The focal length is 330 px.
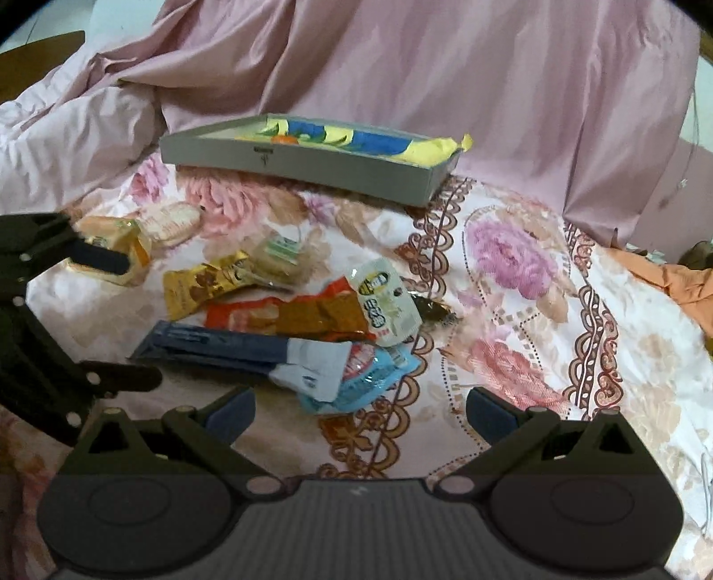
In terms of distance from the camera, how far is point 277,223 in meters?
0.344

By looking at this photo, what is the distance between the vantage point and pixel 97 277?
27.1 centimetres

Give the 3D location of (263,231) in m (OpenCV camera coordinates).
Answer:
(-0.106, -0.085, 0.342)

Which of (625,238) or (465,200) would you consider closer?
(465,200)

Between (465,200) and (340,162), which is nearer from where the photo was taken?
(340,162)

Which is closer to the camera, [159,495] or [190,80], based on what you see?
[159,495]

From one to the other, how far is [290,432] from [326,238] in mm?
204

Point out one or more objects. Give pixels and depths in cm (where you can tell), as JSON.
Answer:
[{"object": "orange cloth", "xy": [686, 280]}, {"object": "flowered bedspread", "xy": [512, 267], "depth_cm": 25.6}, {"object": "pink sheet", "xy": [401, 67], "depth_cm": 47.5}]

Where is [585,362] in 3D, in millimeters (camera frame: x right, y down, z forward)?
(193, 45, 233)

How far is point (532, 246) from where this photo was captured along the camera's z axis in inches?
10.65

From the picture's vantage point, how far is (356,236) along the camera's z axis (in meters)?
0.310

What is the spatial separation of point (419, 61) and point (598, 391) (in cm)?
55.7

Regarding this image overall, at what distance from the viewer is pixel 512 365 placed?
0.221 metres

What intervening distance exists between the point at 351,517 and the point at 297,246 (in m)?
0.269

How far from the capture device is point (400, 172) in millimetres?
259

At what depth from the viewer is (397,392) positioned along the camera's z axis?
217 mm

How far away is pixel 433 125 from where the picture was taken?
0.524 metres

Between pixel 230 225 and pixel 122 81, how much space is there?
380 mm
